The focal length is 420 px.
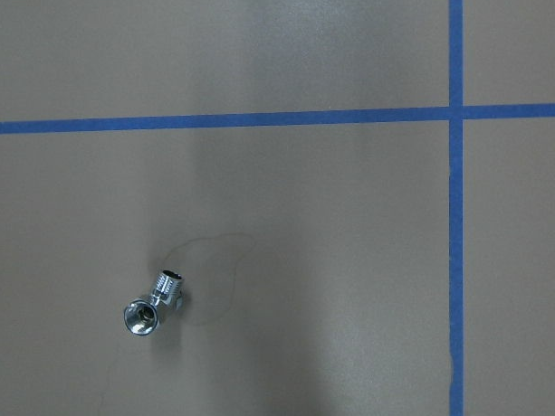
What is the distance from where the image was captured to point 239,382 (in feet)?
1.10

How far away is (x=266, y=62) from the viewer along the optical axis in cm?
32.9

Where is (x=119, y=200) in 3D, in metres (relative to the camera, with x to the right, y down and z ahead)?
(-0.130, -0.006, 0.343)

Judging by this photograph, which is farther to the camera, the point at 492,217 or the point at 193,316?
the point at 193,316

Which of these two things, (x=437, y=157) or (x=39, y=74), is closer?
(x=437, y=157)

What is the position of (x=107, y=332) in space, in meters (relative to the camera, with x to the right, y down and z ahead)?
(-0.142, 0.104, 0.346)

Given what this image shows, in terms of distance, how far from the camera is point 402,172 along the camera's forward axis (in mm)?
322

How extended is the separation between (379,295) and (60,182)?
0.907ft

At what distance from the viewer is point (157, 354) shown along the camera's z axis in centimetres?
34.2

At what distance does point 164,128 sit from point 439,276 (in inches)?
9.68

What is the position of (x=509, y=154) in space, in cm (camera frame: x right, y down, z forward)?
(17.3, -4.0, 31.4)

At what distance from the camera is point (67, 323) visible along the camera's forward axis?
1.143 feet

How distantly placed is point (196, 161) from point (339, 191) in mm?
117

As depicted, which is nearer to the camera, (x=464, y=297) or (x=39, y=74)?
(x=464, y=297)

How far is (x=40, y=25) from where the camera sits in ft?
1.13

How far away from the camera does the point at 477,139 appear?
1.037 ft

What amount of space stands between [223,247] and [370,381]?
0.16m

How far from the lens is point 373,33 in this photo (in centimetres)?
32.1

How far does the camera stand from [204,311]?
1.109 ft

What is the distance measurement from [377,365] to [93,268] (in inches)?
9.54

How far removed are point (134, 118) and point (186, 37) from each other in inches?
3.06
